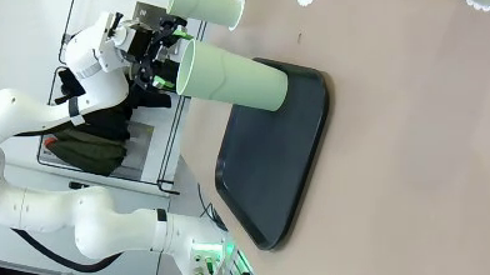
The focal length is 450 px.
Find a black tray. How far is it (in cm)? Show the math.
Location: (269, 148)
Edge pixels: (244, 228), (295, 65)
Apparent size = √((295 − 244)² + (228 − 65)²) = 171 px
Actual size ≈ 26.6 cm
Depth = focal length × actual size / apparent size = 450 × 26.6 / 171 = 70.0 cm
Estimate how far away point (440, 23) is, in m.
0.38
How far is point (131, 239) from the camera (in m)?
1.11
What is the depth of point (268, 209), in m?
0.67
